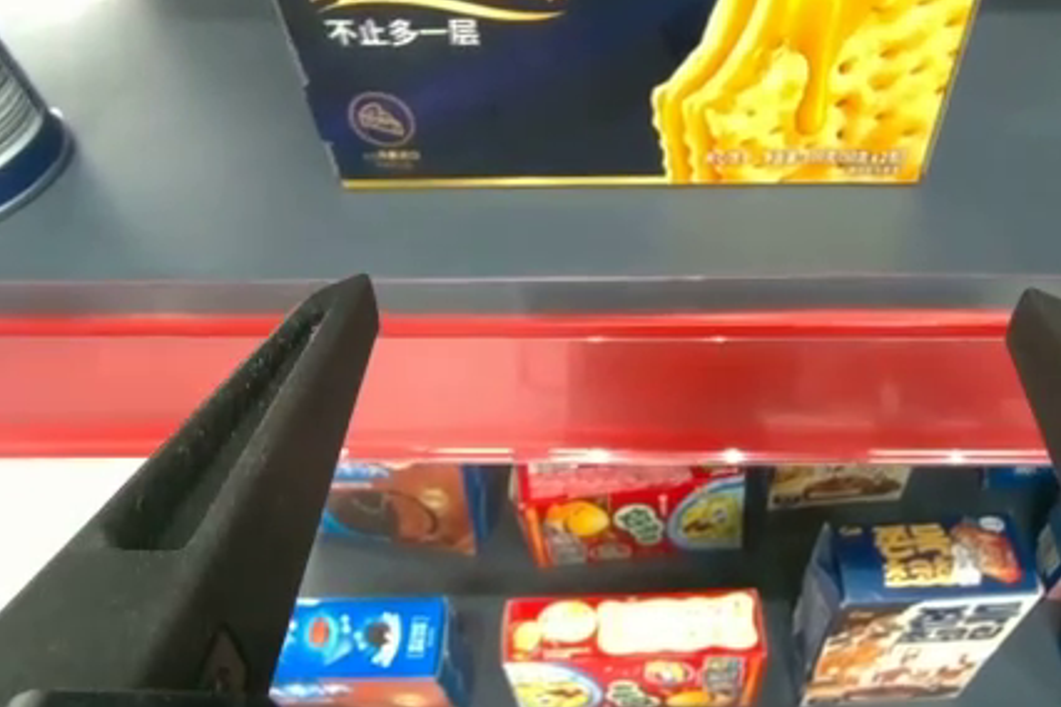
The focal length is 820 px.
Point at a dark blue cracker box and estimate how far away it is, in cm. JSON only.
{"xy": [374, 663], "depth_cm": 45.4}
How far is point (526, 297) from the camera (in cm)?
20.3
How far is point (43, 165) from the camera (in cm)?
22.3
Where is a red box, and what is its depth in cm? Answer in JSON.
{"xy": [608, 650], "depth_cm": 45.6}
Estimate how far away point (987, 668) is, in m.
0.516
